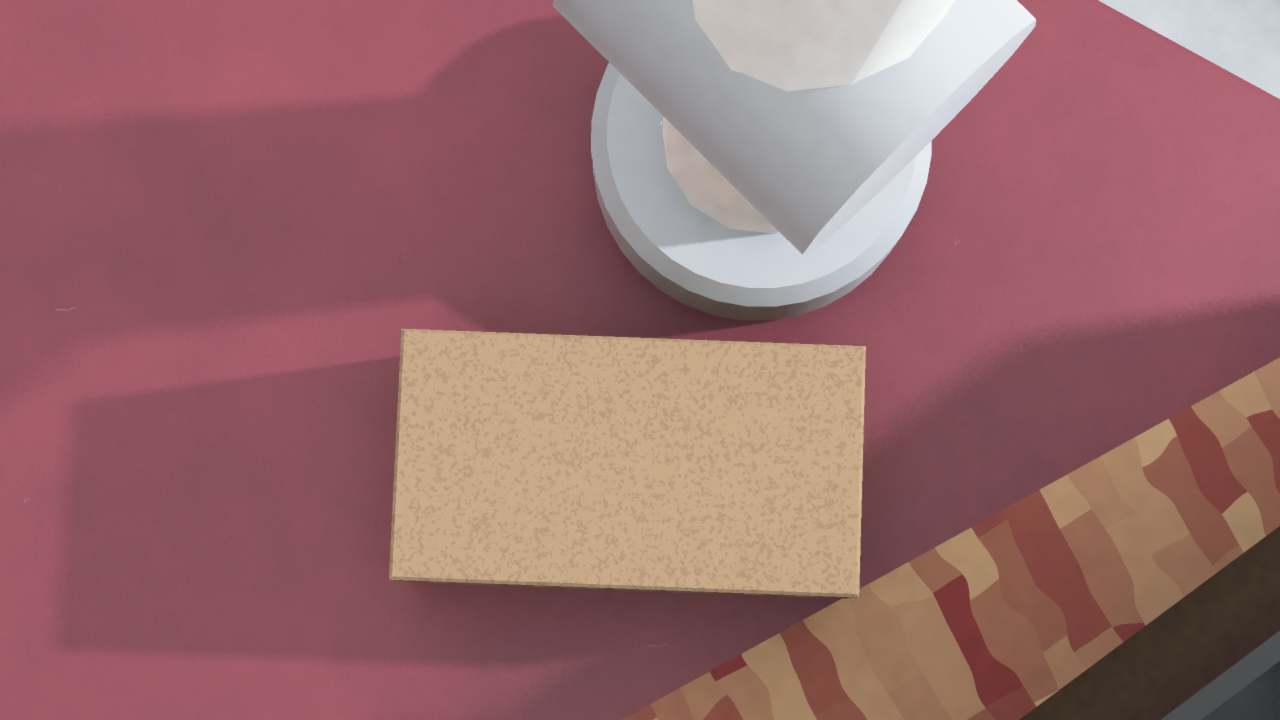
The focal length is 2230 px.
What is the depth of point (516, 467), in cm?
52.2
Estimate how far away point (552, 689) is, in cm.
56.7
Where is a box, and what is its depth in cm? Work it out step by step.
Pixel: (628, 464)
Edges: (395, 455), (861, 472)
Size in pixels = sqrt((861 - 395)^2 + (472 - 455)^2) = 466 px
Physical size ≈ 10.9 cm
Depth = focal length * physical size / size in pixels = 2230 * 10.9 / 466 = 52.2 cm
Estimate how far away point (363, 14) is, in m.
0.586
